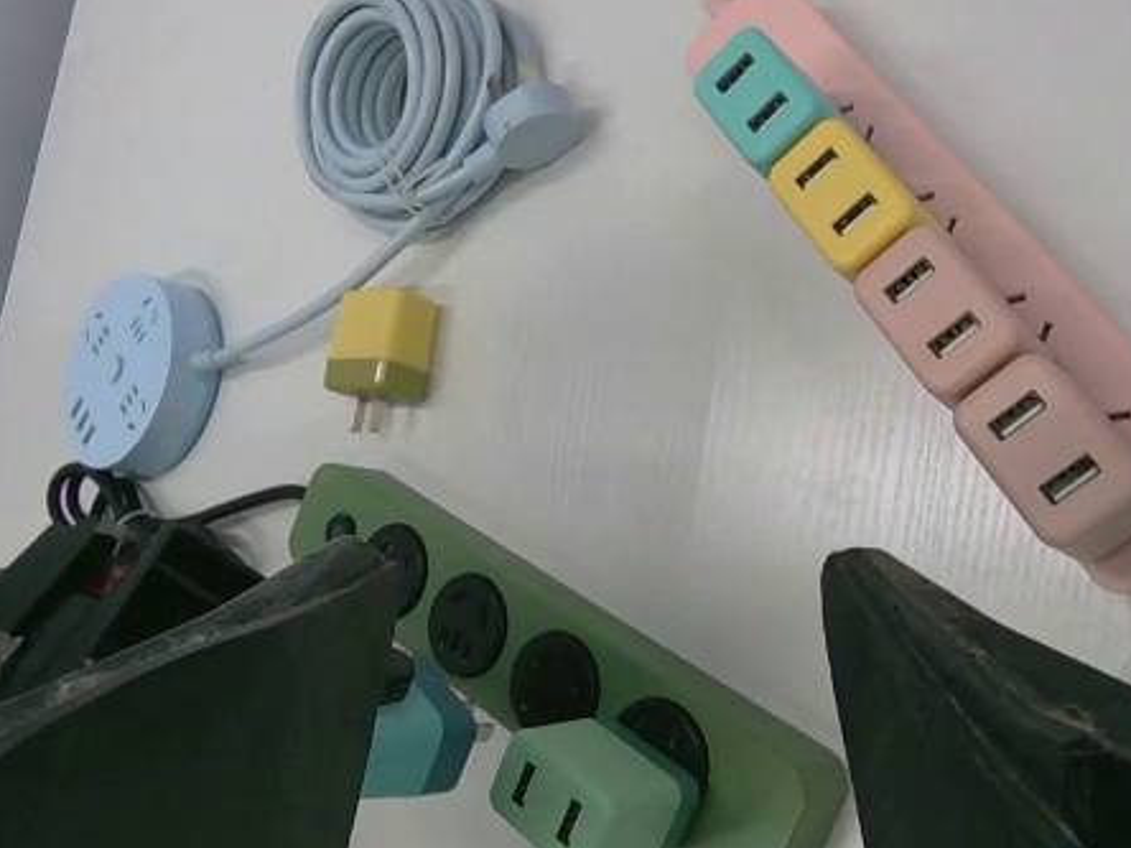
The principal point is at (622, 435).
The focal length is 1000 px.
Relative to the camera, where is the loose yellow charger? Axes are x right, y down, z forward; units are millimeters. (-100, -35, 414)
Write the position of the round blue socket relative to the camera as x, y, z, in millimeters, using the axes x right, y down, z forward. (-244, -32, 509)
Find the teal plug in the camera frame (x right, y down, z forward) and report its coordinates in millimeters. (-57, 87, 281)
